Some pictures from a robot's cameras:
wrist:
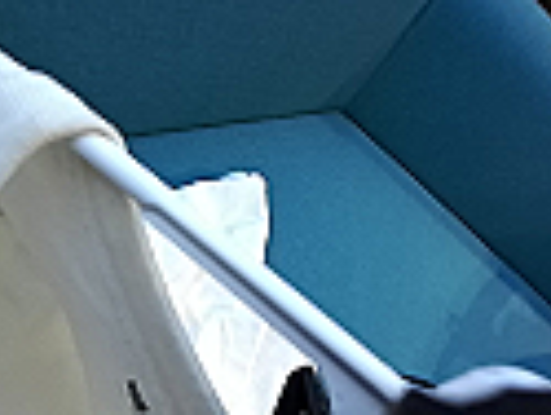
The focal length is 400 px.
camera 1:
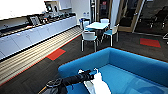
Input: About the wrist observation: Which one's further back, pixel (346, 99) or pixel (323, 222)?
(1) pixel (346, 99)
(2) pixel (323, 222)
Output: (1) pixel (346, 99)
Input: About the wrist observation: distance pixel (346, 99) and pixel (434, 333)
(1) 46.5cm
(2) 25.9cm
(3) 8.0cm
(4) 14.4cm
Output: (1) 46.5cm
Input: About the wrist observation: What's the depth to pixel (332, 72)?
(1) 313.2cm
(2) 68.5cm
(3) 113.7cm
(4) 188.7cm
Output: (2) 68.5cm
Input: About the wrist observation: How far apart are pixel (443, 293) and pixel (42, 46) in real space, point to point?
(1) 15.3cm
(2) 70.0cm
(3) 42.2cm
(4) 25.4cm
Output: (2) 70.0cm
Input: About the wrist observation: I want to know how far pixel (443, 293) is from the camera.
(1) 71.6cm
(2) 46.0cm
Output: (1) 71.6cm
